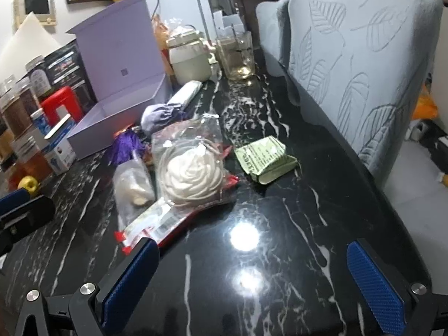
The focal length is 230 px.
[request] What is the true 3D distance from the lilac box at (121,55) to the green packet at (265,160)?
[reply] 0.528 m
[request] Which is closer to the camera if you compare the green packet at (265,160) and the lilac box at (121,55)?
[reply] The green packet
[request] Not the length, the width: how wide is the green packet at (265,160)?
[reply] 0.051 m
